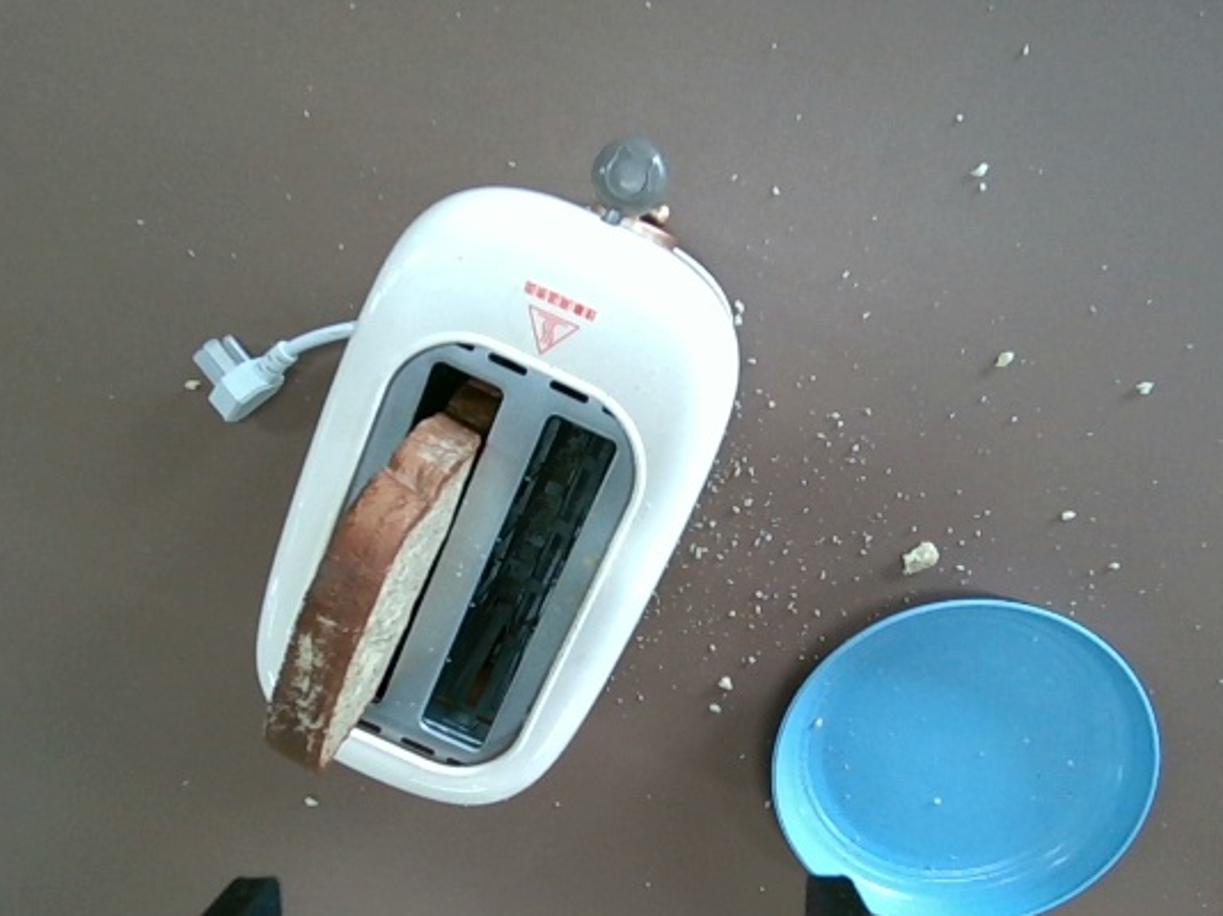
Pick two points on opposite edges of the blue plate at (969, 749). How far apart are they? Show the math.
Actual span ~ 19.6 cm
Opposite edges: (775, 764), (1157, 764)
Span in the image = 1157 - 775 = 382 px
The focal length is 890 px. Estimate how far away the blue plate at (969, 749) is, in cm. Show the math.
Distance = focal length * actual span / span in the image = 890 * 19.6 / 382 = 45.7 cm
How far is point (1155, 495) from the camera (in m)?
0.436
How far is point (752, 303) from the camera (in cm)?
42.6
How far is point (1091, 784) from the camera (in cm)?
47.6
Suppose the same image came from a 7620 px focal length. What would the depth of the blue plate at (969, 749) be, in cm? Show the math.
Distance = focal length * actual span / span in the image = 7620 * 19.6 / 382 = 391.0 cm
